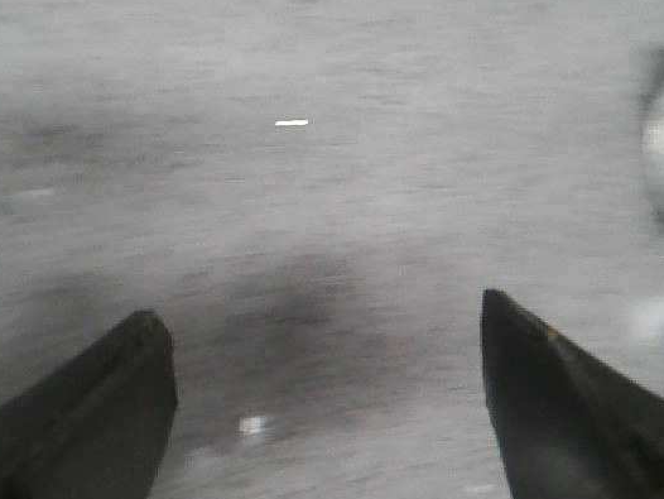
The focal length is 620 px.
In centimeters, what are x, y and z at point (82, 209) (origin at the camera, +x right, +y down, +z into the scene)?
(-6.9, -1.1, 17.1)

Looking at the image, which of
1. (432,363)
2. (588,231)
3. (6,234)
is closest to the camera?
(6,234)

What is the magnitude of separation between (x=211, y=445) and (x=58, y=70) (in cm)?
11.4

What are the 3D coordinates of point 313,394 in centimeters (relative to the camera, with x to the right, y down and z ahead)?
(-0.6, 4.3, 19.0)

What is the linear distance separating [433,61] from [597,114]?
72 millimetres

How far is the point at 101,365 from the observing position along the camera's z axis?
89 mm

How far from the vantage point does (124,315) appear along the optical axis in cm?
17.3

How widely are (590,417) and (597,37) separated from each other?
20.6 cm

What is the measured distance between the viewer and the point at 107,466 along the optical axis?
8.7cm

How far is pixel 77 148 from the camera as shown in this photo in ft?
0.564

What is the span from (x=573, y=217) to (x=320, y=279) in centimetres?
10.2

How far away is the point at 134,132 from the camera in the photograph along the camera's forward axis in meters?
0.178

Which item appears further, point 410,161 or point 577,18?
point 577,18

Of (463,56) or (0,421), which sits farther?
(463,56)

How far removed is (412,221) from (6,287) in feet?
0.398

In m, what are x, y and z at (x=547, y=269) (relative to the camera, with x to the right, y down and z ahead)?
(0.077, 0.007, 0.224)

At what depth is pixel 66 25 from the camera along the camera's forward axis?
17.4 centimetres

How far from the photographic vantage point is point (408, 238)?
20.6cm

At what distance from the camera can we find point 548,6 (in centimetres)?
23.4

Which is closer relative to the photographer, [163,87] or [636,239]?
[163,87]

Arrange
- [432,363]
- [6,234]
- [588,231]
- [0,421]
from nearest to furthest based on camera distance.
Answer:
1. [0,421]
2. [6,234]
3. [432,363]
4. [588,231]

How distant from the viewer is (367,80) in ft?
0.673
